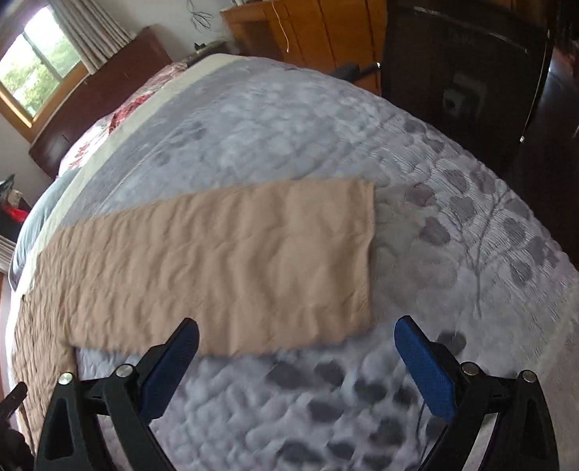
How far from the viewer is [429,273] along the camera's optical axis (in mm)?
138

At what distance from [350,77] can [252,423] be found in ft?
2.292

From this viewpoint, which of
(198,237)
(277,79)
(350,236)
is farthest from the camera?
(277,79)

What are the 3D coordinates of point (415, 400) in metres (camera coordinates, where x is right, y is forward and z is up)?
(0.075, 0.106, -0.098)

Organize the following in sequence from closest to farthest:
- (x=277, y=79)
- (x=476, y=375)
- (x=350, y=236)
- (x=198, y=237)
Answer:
(x=476, y=375) < (x=350, y=236) < (x=198, y=237) < (x=277, y=79)

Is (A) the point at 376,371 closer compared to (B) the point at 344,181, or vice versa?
(A) the point at 376,371

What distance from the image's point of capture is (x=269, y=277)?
167 millimetres

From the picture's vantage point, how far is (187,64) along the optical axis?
1830 millimetres

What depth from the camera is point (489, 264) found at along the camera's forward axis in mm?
124

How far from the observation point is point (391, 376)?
11.7 centimetres

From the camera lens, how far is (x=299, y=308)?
15.1cm

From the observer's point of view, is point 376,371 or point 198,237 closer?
point 376,371

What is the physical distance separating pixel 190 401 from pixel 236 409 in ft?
0.135

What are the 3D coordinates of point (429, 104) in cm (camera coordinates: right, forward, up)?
(40.2, 54.8, 38.9)

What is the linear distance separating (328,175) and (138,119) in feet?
1.553

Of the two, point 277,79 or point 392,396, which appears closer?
point 392,396

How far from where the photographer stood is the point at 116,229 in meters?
0.257

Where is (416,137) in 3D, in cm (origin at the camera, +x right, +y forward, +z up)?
(11.2, 18.3, 8.9)

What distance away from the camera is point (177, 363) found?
0.083m

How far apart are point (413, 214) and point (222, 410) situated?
0.644 feet

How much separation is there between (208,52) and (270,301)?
275.9 cm

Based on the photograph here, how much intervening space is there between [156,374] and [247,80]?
37.3 cm

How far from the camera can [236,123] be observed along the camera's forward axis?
25.8 cm
